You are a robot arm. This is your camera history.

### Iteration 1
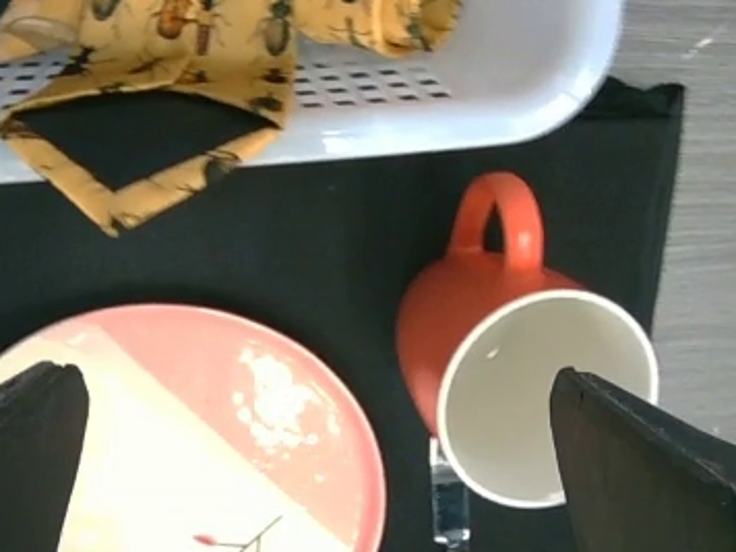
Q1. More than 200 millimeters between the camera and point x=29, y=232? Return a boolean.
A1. True

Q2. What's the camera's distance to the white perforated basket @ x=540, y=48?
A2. 267 millimeters.


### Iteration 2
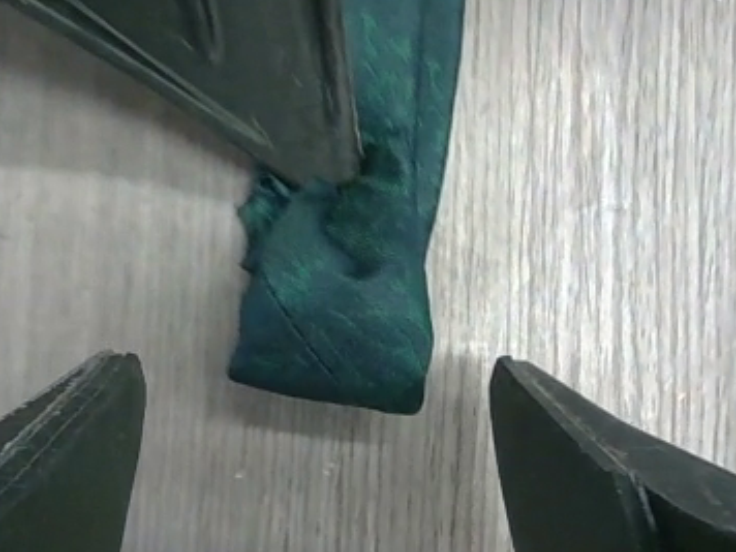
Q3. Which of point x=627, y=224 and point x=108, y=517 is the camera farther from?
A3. Point x=627, y=224.

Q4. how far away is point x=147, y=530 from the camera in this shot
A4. 160 millimeters.

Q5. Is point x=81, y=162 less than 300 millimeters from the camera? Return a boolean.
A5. True

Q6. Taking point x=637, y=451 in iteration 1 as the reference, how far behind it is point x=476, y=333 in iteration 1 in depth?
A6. 166 millimeters.

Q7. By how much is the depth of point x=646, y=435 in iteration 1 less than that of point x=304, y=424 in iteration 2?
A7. 58 millimeters.


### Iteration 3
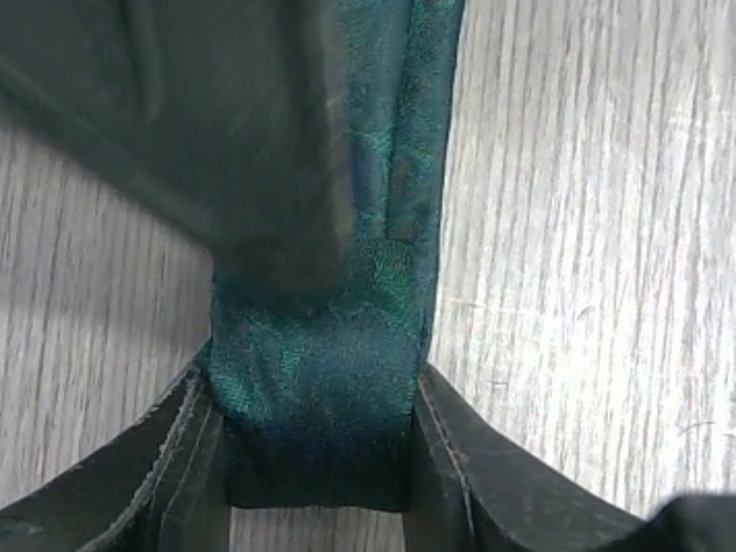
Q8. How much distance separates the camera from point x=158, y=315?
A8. 155 millimeters.

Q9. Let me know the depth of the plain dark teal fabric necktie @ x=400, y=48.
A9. 143 millimeters.

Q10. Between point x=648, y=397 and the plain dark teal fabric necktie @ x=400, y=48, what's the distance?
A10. 80 millimeters.


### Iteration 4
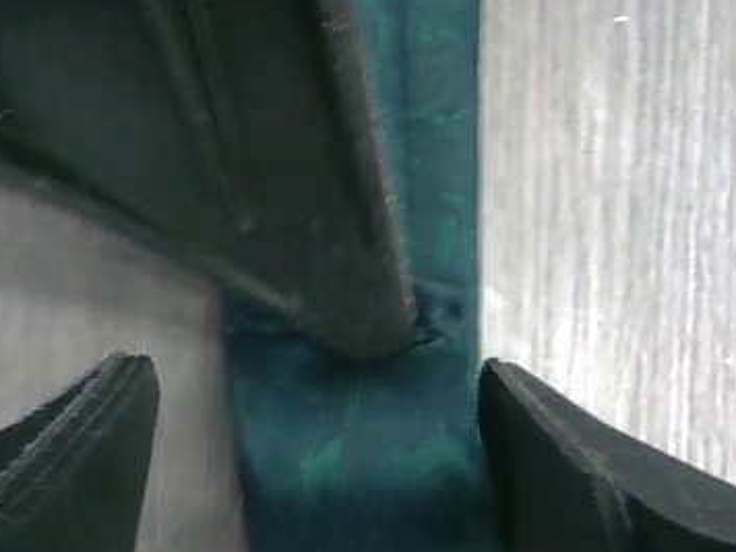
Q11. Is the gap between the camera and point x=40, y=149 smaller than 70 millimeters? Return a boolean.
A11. False

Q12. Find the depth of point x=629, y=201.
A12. 172 millimeters.

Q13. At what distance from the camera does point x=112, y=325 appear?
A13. 157 millimeters.


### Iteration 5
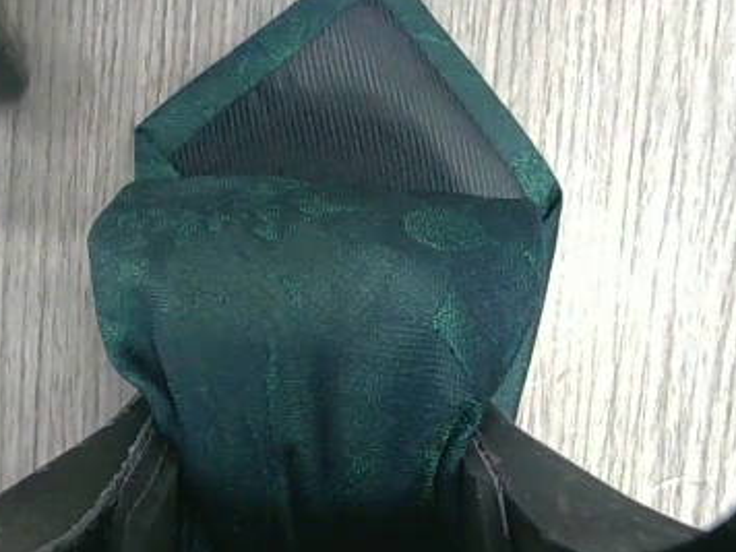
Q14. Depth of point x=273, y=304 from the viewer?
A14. 105 millimeters.

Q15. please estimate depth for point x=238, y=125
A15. 153 millimeters.

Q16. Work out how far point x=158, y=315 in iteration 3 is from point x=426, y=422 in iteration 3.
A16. 66 millimeters.

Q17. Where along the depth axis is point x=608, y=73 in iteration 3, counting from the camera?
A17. 160 millimeters.

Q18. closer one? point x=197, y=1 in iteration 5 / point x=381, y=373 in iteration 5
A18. Point x=381, y=373 in iteration 5.

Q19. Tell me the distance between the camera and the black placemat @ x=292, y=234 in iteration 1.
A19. 355 millimeters.

